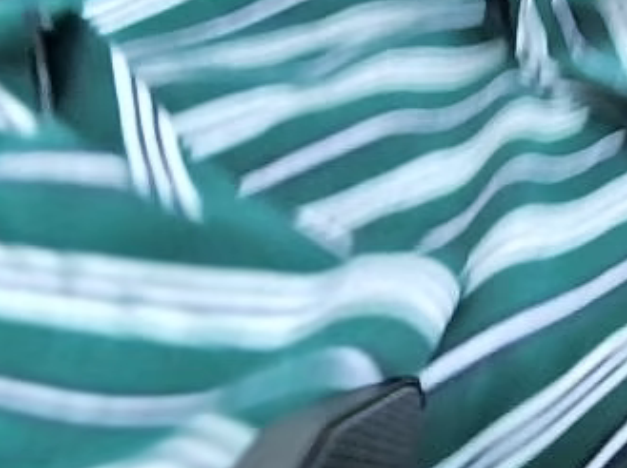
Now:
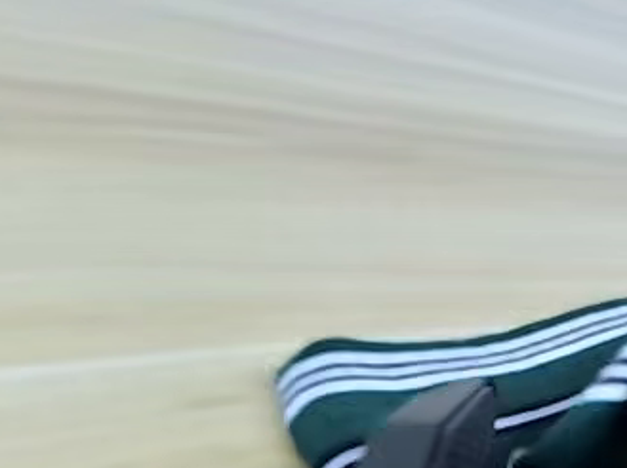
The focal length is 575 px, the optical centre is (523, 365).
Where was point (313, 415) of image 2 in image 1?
out of view
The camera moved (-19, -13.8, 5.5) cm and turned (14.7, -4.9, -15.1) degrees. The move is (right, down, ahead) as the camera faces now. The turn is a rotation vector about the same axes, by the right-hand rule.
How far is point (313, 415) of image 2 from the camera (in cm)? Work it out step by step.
Match in image 1: out of view, so can't triangulate
Depth by eye ≈ 13.4 cm
